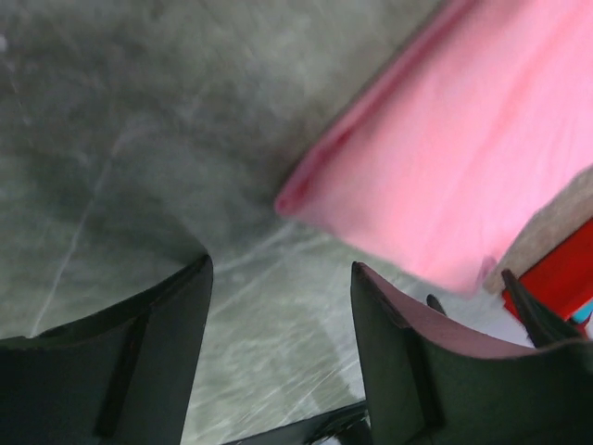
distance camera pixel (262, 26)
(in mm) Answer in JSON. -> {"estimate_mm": 94}
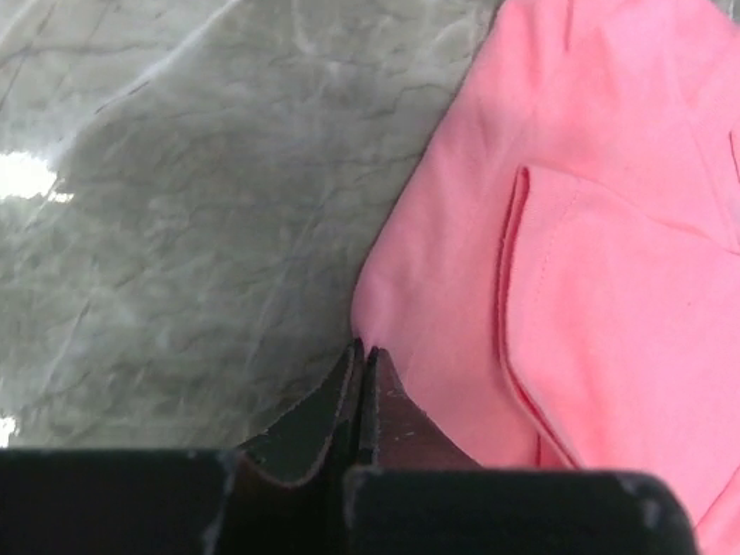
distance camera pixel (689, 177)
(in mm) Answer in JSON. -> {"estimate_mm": 180}
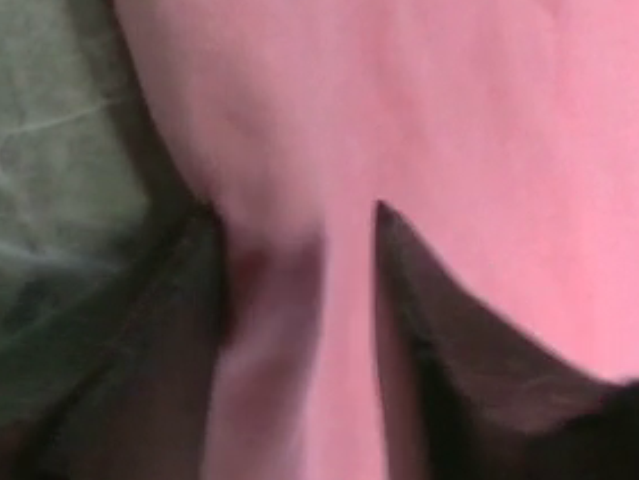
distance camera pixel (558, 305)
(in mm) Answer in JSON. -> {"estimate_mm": 209}
